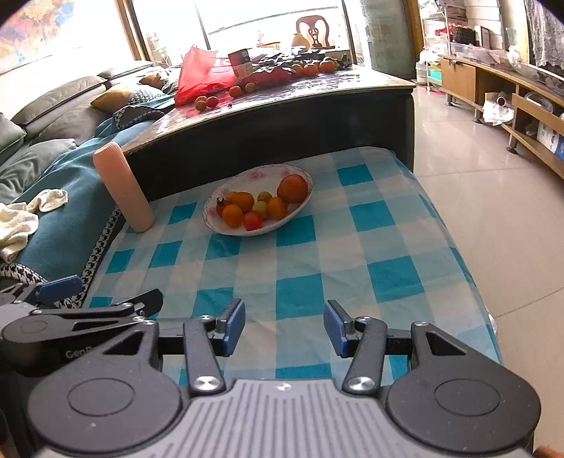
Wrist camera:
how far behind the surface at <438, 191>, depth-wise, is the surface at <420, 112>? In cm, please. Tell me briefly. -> by 60.8 cm
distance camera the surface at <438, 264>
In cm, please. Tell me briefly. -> Looks like 27.2 cm.
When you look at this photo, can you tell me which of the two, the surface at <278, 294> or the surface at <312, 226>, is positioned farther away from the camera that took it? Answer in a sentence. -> The surface at <312, 226> is further away.
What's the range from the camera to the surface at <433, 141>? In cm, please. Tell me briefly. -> About 109.5 cm from the camera.
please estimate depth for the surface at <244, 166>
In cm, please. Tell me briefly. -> About 51.6 cm from the camera.
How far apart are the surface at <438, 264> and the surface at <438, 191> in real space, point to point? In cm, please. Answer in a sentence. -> It's about 69.4 cm.
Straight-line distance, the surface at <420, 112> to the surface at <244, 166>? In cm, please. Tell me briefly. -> Somewhere around 153.1 cm.
